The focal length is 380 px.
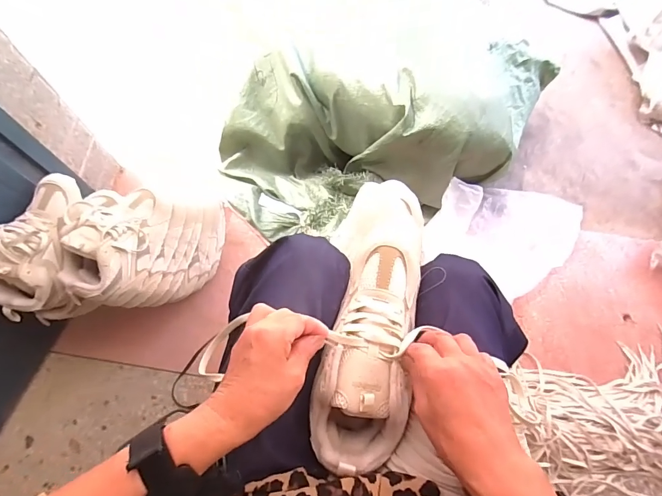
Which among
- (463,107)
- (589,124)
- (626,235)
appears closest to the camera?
(463,107)

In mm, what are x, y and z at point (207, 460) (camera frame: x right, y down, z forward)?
(-86, 147, 262)

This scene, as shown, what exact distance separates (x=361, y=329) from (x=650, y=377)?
855mm

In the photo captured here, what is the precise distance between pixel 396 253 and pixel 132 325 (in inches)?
27.00

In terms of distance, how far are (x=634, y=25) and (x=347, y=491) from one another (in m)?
1.639

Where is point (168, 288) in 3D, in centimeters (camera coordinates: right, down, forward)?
(-29.8, 7.4, 69.4)

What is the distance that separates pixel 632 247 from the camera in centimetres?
96.3

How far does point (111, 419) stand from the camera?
791 mm

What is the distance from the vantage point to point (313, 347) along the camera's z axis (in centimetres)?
34.1

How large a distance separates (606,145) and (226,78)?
118.3 centimetres

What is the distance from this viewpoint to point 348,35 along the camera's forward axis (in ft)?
3.552

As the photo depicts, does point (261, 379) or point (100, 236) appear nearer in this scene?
point (261, 379)

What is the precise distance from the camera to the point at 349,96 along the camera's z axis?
78.8cm

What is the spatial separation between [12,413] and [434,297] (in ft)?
2.905

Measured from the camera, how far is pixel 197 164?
135.7 cm

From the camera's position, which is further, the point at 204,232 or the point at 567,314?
the point at 567,314

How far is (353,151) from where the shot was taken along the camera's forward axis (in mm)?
887

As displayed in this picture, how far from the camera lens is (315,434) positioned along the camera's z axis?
362 mm

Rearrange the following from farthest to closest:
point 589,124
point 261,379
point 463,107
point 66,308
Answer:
1. point 589,124
2. point 463,107
3. point 66,308
4. point 261,379

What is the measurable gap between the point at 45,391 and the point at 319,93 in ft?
2.790

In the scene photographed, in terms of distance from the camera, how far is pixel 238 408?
274 millimetres

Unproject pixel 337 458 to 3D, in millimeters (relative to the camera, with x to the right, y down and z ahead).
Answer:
(6, 191, 344)

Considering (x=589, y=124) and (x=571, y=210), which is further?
(x=589, y=124)
